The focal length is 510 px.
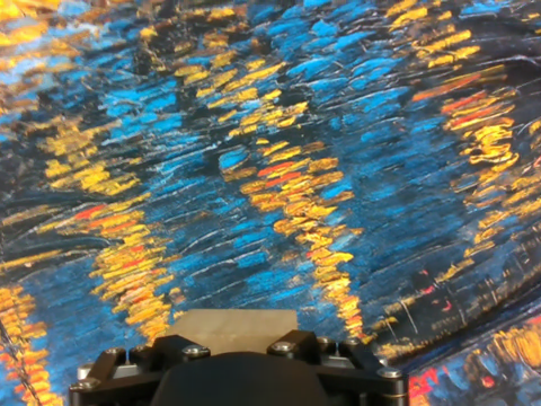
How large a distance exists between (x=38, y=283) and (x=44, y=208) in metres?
0.058

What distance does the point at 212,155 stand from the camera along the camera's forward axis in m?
0.370

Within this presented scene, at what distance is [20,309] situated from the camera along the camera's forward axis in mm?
382

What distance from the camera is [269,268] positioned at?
14.78 inches

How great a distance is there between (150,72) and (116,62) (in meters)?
0.026

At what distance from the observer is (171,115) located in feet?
1.209

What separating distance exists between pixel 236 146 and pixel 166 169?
54 mm

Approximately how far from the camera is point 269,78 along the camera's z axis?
0.365m

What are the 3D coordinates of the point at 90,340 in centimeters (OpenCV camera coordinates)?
(-13.8, 10.5, 38.3)

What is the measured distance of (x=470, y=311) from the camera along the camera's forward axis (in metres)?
0.373

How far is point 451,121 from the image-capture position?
1.194 ft

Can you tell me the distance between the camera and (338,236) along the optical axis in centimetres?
37.2

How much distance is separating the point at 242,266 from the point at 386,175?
12.3 centimetres

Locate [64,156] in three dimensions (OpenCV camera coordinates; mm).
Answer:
(-152, -35, 369)

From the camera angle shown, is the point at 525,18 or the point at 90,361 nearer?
the point at 525,18

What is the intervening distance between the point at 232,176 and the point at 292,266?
8.0cm

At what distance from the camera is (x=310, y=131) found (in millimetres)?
368

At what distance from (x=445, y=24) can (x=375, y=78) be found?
5.8cm

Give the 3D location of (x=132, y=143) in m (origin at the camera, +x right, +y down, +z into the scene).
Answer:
(-0.101, -0.043, 0.369)
